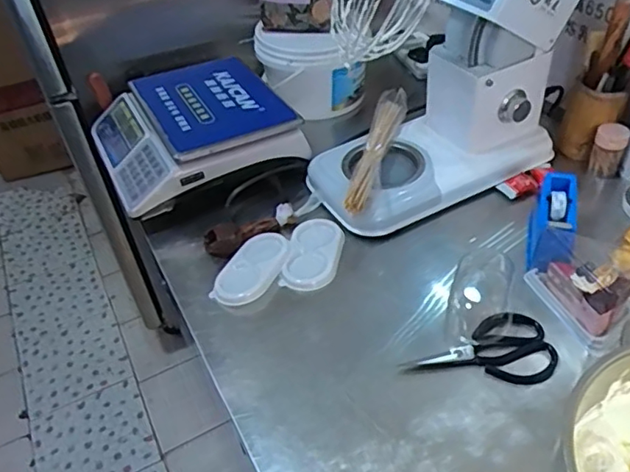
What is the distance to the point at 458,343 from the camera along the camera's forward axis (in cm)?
71.9

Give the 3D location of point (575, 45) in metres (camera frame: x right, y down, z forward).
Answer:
(0.471, -0.344, 1.012)

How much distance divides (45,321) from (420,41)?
1.403 metres

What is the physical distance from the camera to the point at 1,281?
188.9 cm

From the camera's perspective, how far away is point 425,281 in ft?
2.629

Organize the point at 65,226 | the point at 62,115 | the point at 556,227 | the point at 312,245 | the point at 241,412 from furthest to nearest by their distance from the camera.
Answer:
the point at 65,226 → the point at 62,115 → the point at 312,245 → the point at 556,227 → the point at 241,412

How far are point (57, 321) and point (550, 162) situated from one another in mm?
1533

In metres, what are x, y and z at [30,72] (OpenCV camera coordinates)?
(-0.987, -0.568, 1.977)

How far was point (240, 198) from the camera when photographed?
968 millimetres

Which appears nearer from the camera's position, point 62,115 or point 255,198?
point 255,198

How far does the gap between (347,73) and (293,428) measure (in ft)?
2.360

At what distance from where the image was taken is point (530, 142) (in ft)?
3.164

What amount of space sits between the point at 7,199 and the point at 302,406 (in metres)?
1.895

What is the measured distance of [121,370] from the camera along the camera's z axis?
1.643 meters

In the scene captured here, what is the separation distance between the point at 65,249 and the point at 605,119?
1750mm

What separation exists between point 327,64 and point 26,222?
4.961 ft

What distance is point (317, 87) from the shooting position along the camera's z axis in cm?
111.6

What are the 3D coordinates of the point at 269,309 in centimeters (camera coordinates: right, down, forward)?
(-6.4, 10.5, 80.7)

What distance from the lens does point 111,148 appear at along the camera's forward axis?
1.030 m

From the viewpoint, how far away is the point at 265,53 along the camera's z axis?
3.706 ft

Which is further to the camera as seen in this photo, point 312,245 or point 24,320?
point 24,320

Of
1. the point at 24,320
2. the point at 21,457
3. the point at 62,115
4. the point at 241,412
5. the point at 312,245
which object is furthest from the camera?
the point at 24,320
